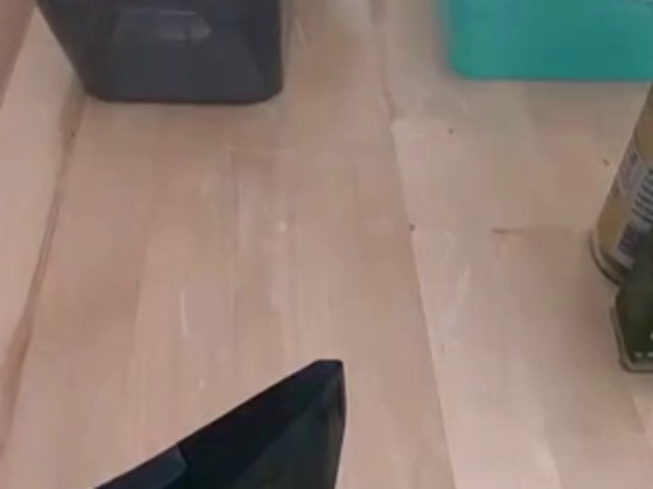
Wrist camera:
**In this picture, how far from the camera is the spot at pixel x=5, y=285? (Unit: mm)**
367 millimetres

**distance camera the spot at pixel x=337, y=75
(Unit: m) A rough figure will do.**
0.47 metres

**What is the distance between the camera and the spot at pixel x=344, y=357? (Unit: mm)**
329 millimetres

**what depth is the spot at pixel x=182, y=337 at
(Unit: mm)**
341 millimetres

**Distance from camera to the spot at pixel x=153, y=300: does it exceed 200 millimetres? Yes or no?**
Yes

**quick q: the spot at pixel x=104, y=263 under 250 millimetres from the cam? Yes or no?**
No

